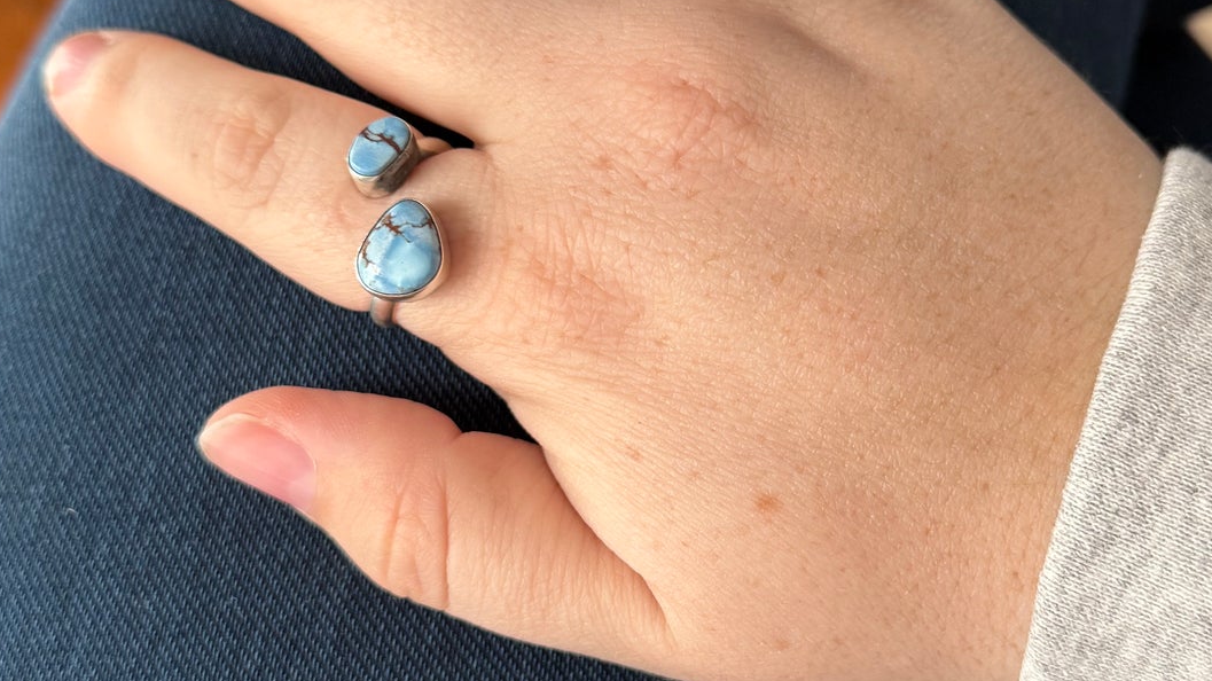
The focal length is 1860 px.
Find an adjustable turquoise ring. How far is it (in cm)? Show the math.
Pixel: (400, 224)
Opposite edges: (390, 114), (390, 326)
Apparent size = 326 - 114 = 212 px
Real size ~ 2.7 cm
Distance = focal length * real size / apparent size = 1860 * 2.7 / 212 = 23.7 cm
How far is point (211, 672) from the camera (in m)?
0.234
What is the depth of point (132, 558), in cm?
23.8
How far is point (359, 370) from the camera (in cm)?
24.7
